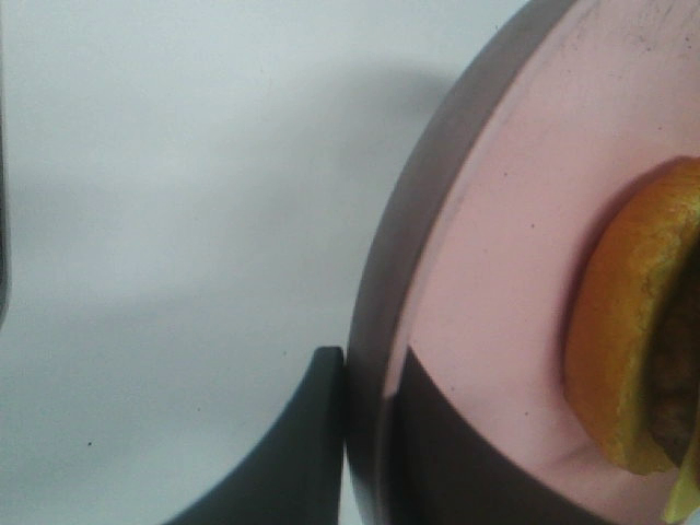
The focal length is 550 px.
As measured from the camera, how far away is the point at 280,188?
0.232m

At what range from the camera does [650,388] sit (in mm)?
141

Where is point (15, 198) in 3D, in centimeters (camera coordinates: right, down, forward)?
(-10.7, -1.4, 17.7)

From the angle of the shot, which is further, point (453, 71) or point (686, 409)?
point (453, 71)

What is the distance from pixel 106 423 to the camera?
0.214m

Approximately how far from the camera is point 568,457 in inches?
6.10

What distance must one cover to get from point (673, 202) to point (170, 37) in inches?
6.48

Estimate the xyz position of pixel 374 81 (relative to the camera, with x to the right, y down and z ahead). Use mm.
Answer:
(11, -71, 243)

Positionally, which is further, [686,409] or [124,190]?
[124,190]

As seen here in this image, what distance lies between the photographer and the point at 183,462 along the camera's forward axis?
241 millimetres

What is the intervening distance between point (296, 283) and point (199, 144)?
3.09 inches

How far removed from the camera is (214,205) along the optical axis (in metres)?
0.217

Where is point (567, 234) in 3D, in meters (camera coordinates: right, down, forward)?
(0.056, -0.002, 0.141)

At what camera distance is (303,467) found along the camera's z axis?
0.232 ft

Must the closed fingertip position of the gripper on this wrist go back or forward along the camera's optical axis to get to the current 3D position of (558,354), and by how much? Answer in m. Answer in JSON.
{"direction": "forward", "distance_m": 0.031}

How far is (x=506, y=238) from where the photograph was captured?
0.424ft

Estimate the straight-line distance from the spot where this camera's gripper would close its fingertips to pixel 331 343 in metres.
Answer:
0.156

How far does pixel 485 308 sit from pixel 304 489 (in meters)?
0.077

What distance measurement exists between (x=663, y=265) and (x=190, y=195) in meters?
0.158

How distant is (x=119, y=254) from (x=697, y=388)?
0.183m

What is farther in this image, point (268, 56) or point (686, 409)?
point (268, 56)

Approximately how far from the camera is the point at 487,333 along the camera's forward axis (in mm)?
134

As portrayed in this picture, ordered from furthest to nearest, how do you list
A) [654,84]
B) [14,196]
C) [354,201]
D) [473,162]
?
1. [354,201]
2. [14,196]
3. [654,84]
4. [473,162]

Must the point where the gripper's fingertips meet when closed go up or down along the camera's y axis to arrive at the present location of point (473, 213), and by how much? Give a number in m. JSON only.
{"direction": "up", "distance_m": 0.037}

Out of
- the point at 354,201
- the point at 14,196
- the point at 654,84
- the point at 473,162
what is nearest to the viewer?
the point at 473,162

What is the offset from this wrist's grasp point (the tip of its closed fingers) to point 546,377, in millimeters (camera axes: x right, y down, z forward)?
(53, 6, 30)
